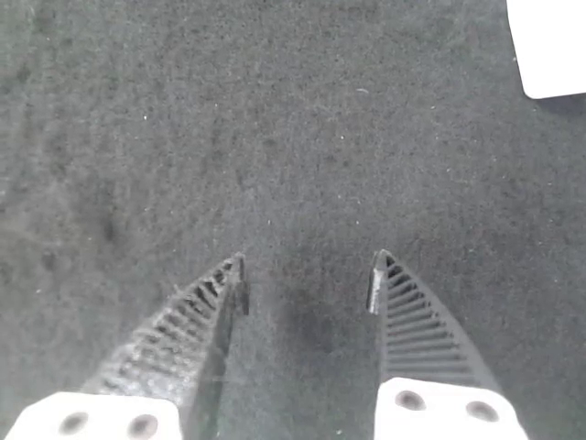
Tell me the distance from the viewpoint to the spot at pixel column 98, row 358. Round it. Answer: I'd say 0.14 metres.
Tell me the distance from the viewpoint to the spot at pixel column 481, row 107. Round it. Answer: I'd say 0.15 metres.
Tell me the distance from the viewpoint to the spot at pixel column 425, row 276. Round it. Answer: I'd say 0.14 metres.
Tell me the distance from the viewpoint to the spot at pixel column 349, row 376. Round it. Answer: I'd say 0.14 metres.
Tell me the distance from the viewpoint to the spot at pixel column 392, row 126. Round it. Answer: I'd say 0.15 metres.
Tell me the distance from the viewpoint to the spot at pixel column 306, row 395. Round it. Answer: I'd say 0.14 metres.
